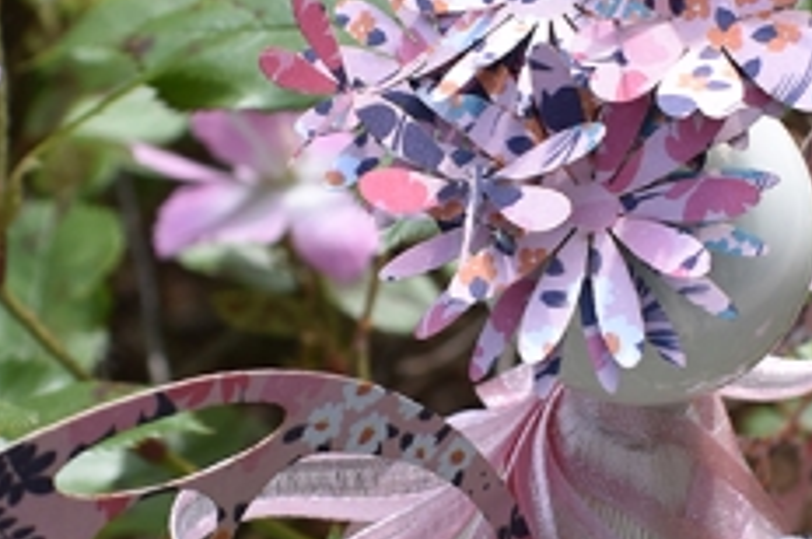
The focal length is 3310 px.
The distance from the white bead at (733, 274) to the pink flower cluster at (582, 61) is 2.8 cm.
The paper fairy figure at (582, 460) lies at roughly 36.7 cm from the camera.
